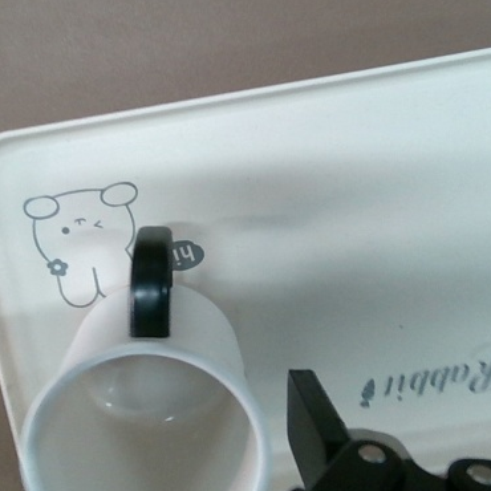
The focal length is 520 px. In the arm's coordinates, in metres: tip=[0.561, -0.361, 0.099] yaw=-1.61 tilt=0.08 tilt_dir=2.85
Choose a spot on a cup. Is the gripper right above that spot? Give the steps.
Cup: at (147, 414)
Spot straight below the gripper: (144, 346)
Error right in the image ≈ -0.007 m
Error up in the image ≈ -0.079 m
Image right, in the arm's axes = (cos(yaw), sin(yaw)) = (cos(-1.61), sin(-1.61)) = (-0.039, -0.999)
Image up, in the arm's axes = (-sin(yaw), cos(yaw)) = (0.999, -0.039)
Move = error right × image right + error up × image up = -0.007 × (-0.039, -0.999) + (-0.079) × (0.999, -0.039) = (-0.079, 0.010) m
New position = tip + move = (0.561, -0.361) + (-0.079, 0.010) = (0.482, -0.351) m
Distance to move = √((-0.079)² + 0.010²) = 0.080 m
Lined up (within 0.02 m)? 0.080 ≥ 0.02, so no
